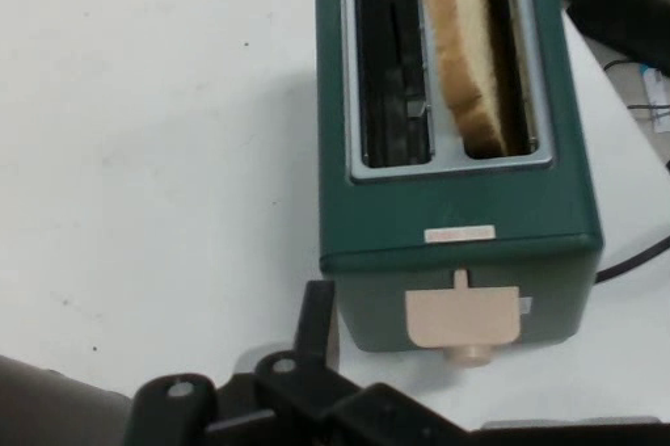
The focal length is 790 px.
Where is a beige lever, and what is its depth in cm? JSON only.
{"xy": [463, 318], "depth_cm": 34.6}
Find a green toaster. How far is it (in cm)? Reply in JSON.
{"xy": [460, 201], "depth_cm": 35.2}
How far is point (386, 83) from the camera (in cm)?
48.7
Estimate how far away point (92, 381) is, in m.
0.503
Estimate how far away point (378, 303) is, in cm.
39.1
